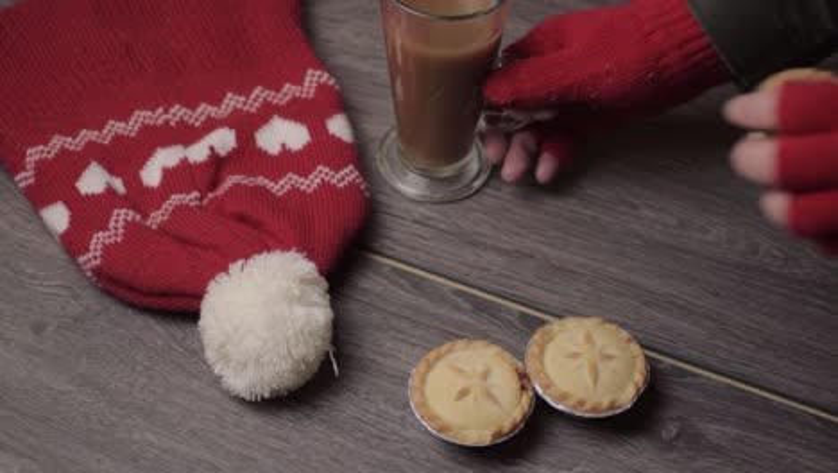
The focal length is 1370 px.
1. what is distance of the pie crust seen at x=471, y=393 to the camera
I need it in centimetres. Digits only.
72.7
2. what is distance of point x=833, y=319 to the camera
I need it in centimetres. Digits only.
79.2
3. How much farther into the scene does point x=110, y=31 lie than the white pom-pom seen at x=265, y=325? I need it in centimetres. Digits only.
15.5
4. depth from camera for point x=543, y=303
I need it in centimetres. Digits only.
79.1
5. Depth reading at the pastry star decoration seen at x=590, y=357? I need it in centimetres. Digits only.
73.7
